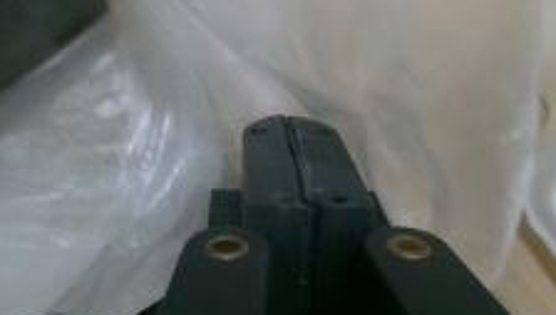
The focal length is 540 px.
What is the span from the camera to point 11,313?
0.113 m

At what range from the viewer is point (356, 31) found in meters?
0.152

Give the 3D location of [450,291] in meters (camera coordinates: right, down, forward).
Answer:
(0.020, 0.016, 0.066)

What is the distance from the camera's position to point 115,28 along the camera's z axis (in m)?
0.138

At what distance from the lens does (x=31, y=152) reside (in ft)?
0.423

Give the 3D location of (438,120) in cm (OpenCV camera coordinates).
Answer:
(4.2, -1.0, 14.6)

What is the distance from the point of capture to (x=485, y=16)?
0.155m

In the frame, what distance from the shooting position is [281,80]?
13.9 cm

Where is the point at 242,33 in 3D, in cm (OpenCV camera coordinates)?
(-0.9, -3.2, 13.8)

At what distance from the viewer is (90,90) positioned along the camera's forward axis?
0.134 metres

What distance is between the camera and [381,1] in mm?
153

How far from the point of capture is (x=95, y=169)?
0.426ft
